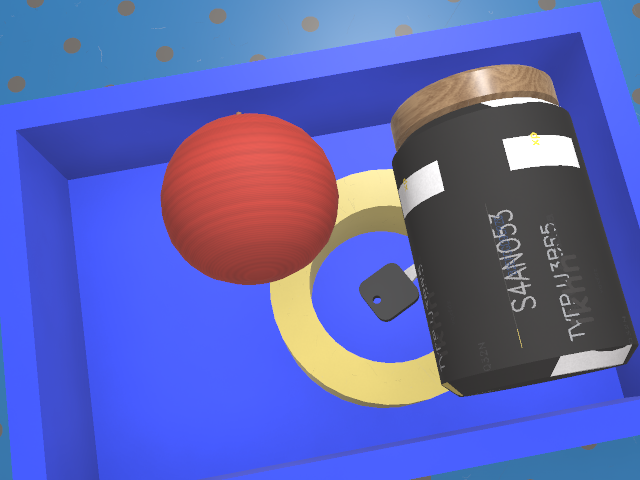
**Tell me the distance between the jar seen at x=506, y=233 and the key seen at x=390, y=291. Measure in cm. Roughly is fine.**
About 9 cm.

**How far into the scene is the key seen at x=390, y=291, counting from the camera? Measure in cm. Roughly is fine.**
About 35 cm.

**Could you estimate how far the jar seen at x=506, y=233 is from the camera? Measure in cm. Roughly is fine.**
About 28 cm.

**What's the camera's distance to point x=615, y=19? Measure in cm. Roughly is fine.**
About 44 cm.

